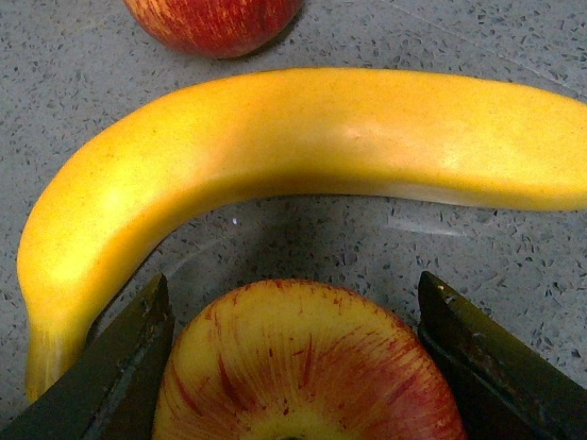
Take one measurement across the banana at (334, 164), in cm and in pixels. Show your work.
True size ≈ 16.0 cm
Edges: (18, 275), (546, 91)
Apparent size = sqrt((546 - 18)^2 + (275 - 91)^2) = 559 px
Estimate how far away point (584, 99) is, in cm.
14.2
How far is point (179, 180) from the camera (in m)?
0.124
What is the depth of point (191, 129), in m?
0.124
